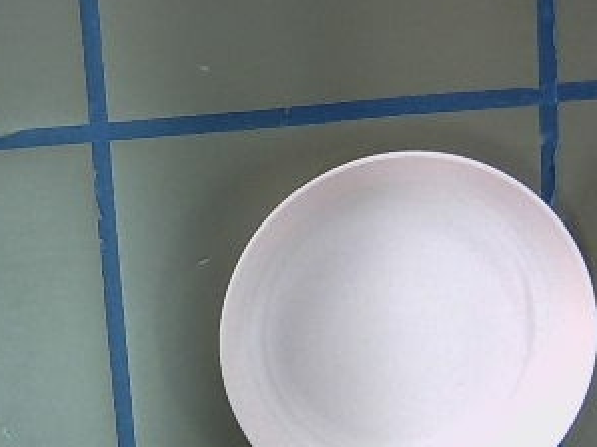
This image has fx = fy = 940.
* **lens-to-surface at 33,131 distance:** 48 cm.
* **camera range to the surface at 383,195:** 50 cm.
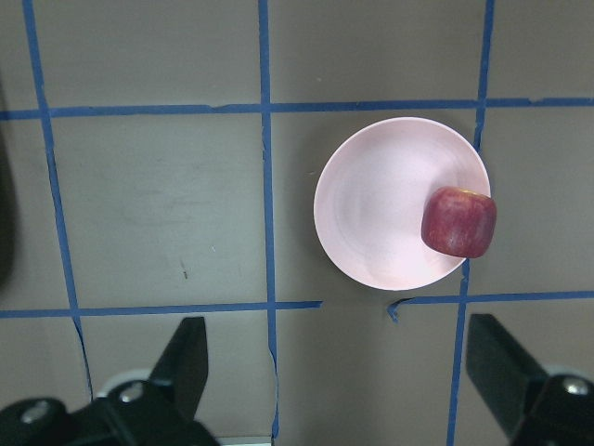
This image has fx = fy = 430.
* **lens-to-surface at 14,337 distance:** 53 cm.
* **camera range to the surface at 472,69:** 47 cm.
